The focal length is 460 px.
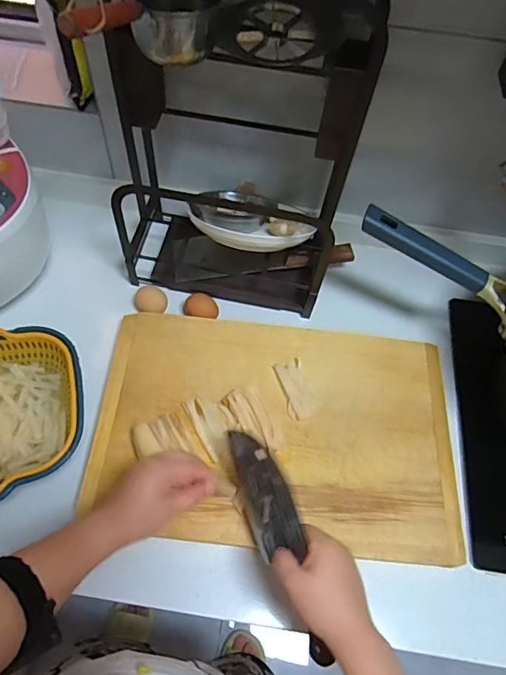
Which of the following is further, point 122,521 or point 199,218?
point 199,218

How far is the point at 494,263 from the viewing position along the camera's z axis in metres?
0.790

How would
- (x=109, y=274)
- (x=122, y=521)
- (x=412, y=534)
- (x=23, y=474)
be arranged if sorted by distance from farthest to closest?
1. (x=109, y=274)
2. (x=412, y=534)
3. (x=23, y=474)
4. (x=122, y=521)

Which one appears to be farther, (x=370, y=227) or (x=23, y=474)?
(x=370, y=227)

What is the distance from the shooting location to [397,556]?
55.3 cm

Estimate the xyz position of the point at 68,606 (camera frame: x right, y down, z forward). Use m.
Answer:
(-0.460, 0.672, 1.095)

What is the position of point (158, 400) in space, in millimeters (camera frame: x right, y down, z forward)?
(-132, 90, 630)

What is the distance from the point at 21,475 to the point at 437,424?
543 millimetres

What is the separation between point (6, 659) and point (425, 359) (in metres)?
0.616

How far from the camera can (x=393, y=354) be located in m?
0.695

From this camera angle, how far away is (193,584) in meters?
0.534

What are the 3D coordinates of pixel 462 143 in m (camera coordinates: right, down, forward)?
(0.403, -0.369, 0.903)

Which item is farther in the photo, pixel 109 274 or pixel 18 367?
pixel 109 274

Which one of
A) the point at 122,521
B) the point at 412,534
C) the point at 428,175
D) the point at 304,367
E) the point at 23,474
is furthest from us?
the point at 428,175

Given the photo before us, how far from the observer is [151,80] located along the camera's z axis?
1.872 feet

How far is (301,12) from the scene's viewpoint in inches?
20.95

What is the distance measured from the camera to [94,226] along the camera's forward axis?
0.731 meters

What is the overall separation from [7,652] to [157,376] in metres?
0.362

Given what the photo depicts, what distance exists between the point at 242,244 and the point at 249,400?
0.776 feet

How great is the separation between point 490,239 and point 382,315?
0.737 feet

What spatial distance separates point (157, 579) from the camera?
0.528m

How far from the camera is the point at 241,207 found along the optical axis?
2.387ft

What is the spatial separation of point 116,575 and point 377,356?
1.514 ft
